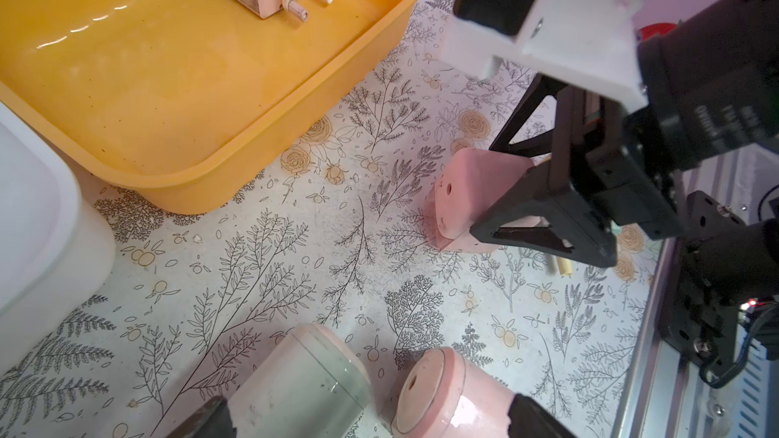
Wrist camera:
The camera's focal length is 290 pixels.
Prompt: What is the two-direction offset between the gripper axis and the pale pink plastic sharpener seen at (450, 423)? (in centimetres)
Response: right by 3.5 centimetres, then down by 4.6 centimetres

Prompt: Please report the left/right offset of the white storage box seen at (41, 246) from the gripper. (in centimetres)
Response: left by 17.3 centimetres

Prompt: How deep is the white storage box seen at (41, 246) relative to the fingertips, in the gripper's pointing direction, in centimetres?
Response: 7.1 centimetres

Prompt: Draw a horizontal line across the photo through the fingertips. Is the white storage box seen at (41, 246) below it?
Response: no

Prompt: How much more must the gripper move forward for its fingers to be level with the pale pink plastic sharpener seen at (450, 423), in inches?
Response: 0.9 inches

